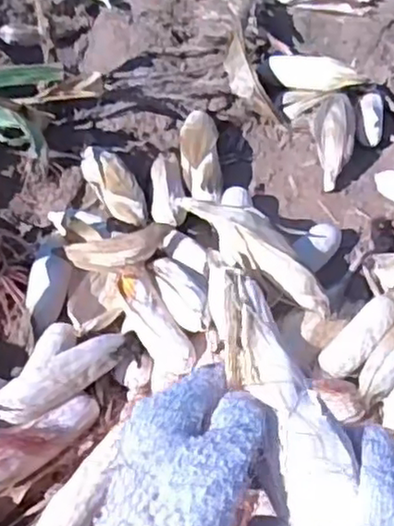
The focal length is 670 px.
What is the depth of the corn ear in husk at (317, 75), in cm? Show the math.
Opposite edges: (272, 73), (366, 78)
Actual size ≈ 18.9 cm
Size in pixels = √((366 − 272)² + (78 − 73)²) = 94 px
Depth = focal length × actual size / size in pixels = 670 × 18.9 / 94 = 134.7 cm
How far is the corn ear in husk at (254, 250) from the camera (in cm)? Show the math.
Opposite edges: (179, 200), (329, 314)
Actual size ≈ 28.4 cm
Size in pixels = √((329 − 179)² + (314 − 200)²) = 188 px
Depth = focal length × actual size / size in pixels = 670 × 28.4 / 188 = 101.2 cm
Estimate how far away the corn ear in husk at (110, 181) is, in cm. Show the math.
Opposite edges: (87, 147), (144, 226)
Actual size ≈ 16.3 cm
Size in pixels = √((144 − 87)² + (226 − 147)²) = 97 px
Depth = focal length × actual size / size in pixels = 670 × 16.3 / 97 = 112.6 cm
